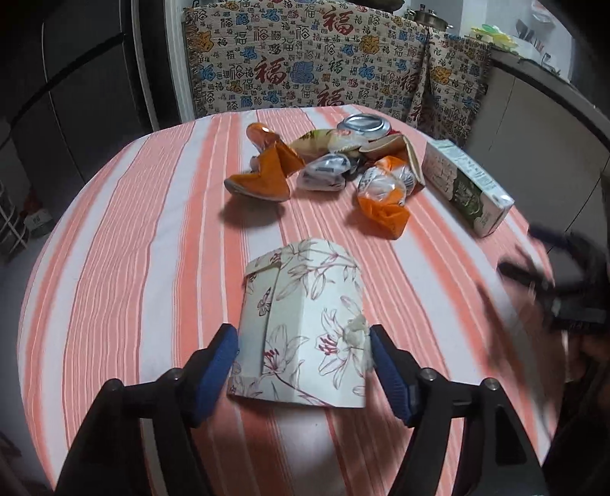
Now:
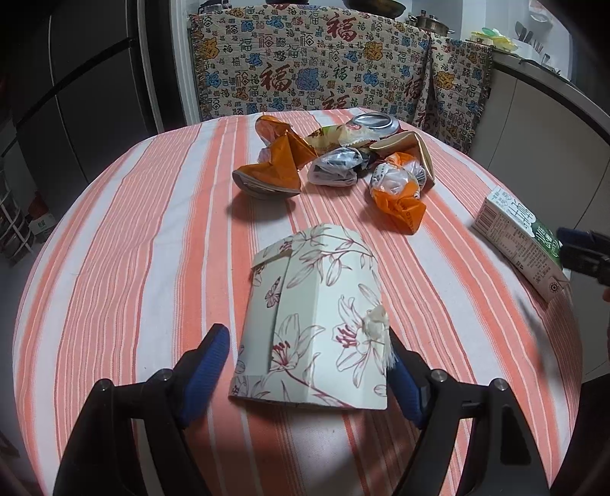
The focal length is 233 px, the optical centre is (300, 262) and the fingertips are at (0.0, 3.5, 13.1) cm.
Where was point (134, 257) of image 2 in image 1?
[132, 261]
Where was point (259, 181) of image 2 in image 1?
[248, 191]
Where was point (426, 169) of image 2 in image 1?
[414, 174]
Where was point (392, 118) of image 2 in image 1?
[385, 117]
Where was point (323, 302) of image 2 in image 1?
[307, 315]
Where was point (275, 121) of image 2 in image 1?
[265, 130]
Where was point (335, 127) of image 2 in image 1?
[325, 131]
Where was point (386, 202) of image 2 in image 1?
[370, 209]
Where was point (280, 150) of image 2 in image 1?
[269, 162]
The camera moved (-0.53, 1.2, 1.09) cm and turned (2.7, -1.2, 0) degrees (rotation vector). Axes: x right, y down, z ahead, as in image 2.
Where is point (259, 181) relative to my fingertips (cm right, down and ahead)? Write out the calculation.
Match in image 1: (248, 191)
Lens distortion: small
Without the rotation = (248, 191) rotated by (-2.7, 1.2, 0) degrees = (254, 203)
Parallax in y = 203 - 181 = 22 px
Pixels from centre = 203 - 262 = -59 px
Depth = (focal length * move down - pixels from centre * move ahead) / parallax = (233 * 1.2 - (-59) * 1.09) / 22 = (279.6 - (-64.31)) / 22 = 343.91 / 22 = 15.6 cm
Right of the camera ~ -2.9 cm
Down from the camera ~ -5.7 cm
From the fingertips = (right, down, depth) - fingertips = (-2.9, -5.7, 15.6) - (0.0, 3.5, 13.1) = (-2.9, -9.2, 2.5) cm
Would the fingertips close on that exact spot? no
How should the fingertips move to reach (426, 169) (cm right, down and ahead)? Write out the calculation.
Match in image 1: (414, 174)
Lens distortion: too large to triangulate
Depth ~ 18.4 cm
Right of the camera ~ 11.9 cm
Down from the camera ~ -8.7 cm
From the fingertips = (right, down, depth) - fingertips = (11.9, -8.7, 18.4) - (0.0, 3.5, 13.1) = (11.9, -12.2, 5.3) cm
Would the fingertips close on that exact spot? no
